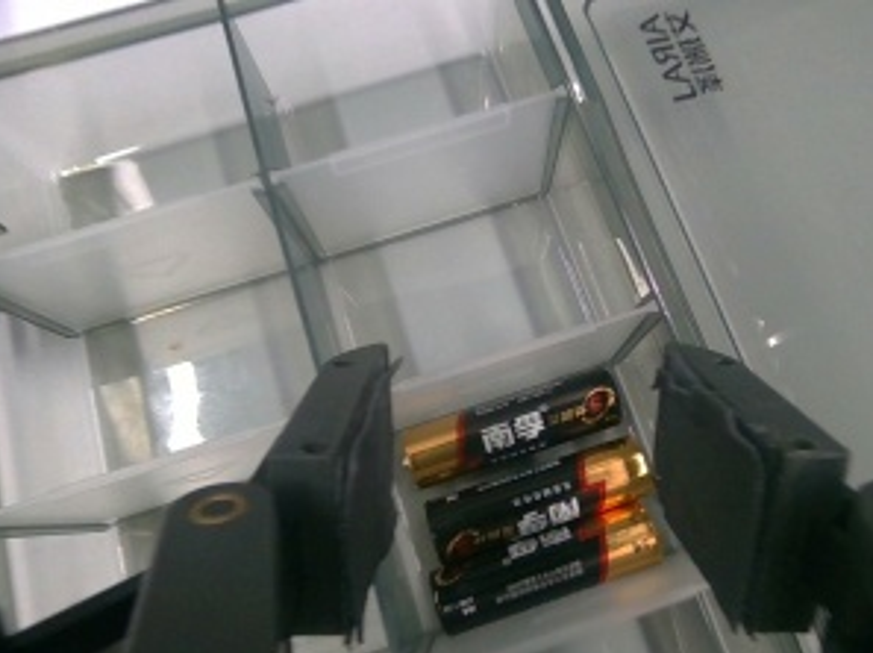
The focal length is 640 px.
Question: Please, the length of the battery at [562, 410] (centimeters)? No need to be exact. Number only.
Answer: 5

